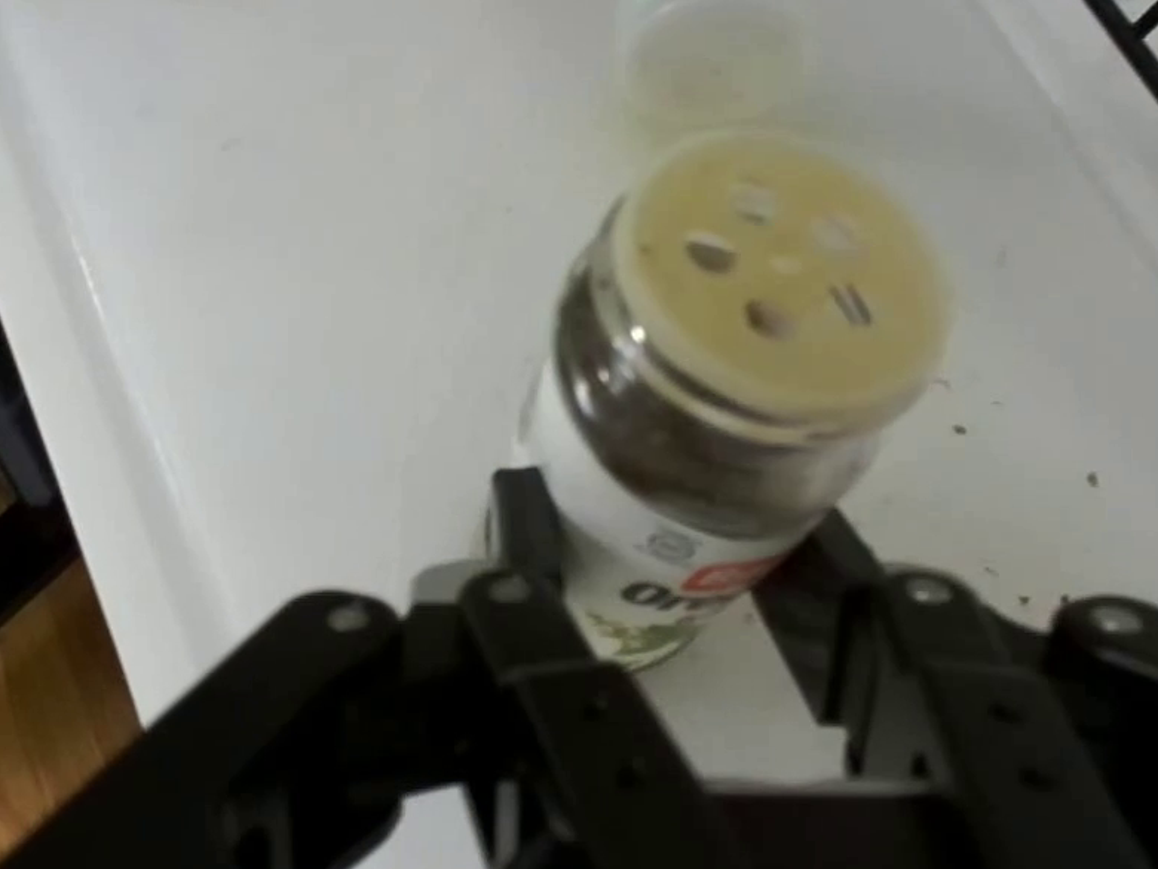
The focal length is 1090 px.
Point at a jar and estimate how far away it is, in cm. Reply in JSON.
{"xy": [756, 311], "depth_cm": 11.8}
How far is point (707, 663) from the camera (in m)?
0.216
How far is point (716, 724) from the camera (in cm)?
21.1
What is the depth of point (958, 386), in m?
0.253
